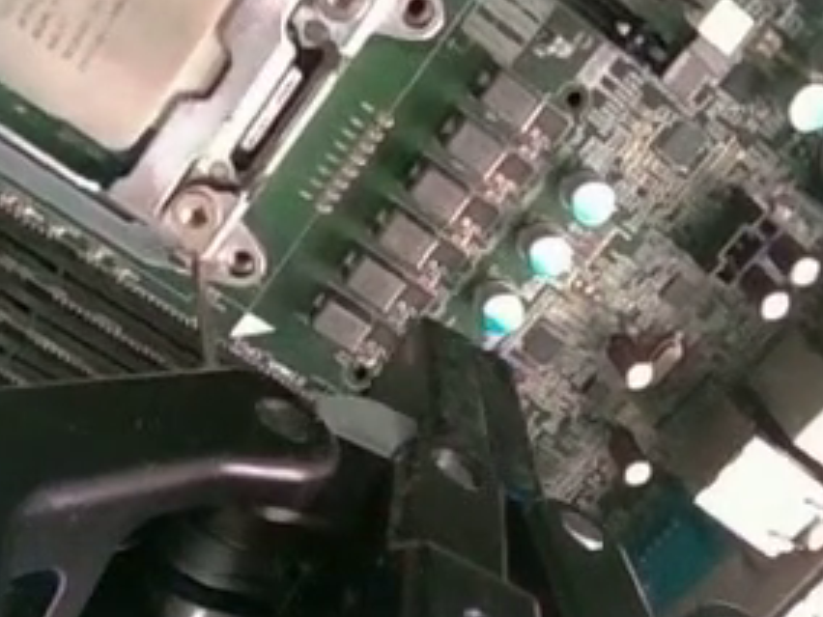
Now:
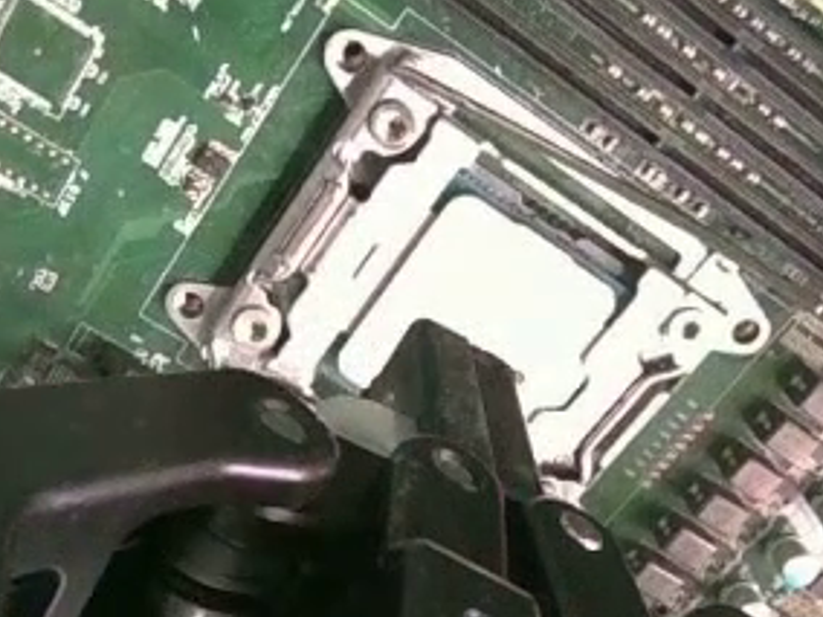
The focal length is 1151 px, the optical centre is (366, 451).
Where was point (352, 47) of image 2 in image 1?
out of view
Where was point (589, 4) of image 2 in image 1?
out of view
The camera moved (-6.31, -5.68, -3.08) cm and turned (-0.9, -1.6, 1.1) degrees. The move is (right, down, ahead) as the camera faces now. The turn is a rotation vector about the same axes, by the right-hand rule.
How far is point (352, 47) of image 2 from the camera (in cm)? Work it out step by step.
Same point in image 1: out of view, so can't triangulate
Estimated depth ~ 20.5 cm
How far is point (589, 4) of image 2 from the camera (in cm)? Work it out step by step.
Same point in image 1: out of view, so can't triangulate
Estimated depth ~ 19.8 cm
